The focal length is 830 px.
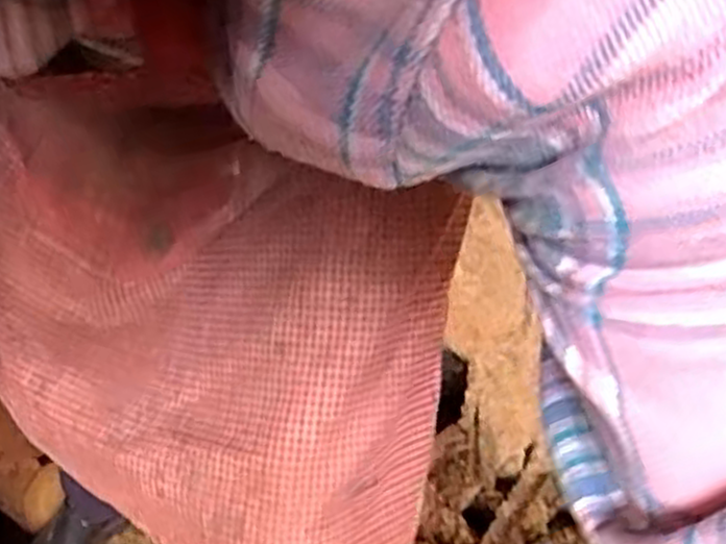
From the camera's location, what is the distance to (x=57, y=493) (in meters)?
1.136

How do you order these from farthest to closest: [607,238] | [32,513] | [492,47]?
1. [32,513]
2. [607,238]
3. [492,47]

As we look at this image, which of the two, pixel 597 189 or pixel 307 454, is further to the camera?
pixel 307 454

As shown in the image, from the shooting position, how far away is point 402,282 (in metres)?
0.496

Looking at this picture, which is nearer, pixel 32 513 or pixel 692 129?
pixel 692 129

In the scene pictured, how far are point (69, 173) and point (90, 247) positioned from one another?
2.10 inches

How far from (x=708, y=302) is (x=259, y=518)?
1.231 feet

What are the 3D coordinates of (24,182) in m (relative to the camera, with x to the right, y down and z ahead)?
(-0.233, -0.060, 0.574)

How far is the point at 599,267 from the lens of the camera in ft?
0.583

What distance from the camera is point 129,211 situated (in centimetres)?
55.7

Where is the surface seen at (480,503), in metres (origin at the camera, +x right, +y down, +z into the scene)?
(0.199, 0.396, 1.382)

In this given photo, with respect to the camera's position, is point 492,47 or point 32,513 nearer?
point 492,47

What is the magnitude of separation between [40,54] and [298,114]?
0.351ft

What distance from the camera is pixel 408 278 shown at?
497 millimetres

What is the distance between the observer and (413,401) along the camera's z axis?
0.579 metres

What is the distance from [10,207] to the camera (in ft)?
1.878

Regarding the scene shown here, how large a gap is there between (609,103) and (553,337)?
79 mm

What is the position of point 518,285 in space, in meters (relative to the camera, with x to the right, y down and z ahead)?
(0.337, 0.031, 1.795)

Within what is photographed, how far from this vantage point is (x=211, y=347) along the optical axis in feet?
1.769

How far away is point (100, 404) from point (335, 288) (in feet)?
0.611

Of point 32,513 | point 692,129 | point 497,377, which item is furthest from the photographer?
point 497,377

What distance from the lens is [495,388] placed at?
5.334ft
